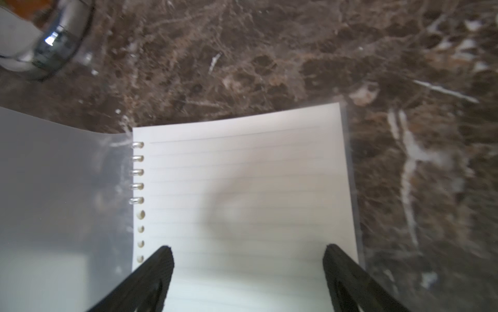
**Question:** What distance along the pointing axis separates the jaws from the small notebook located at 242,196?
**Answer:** 32 mm

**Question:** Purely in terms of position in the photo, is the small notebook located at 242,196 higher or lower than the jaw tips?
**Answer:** higher

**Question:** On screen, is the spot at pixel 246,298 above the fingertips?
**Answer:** no

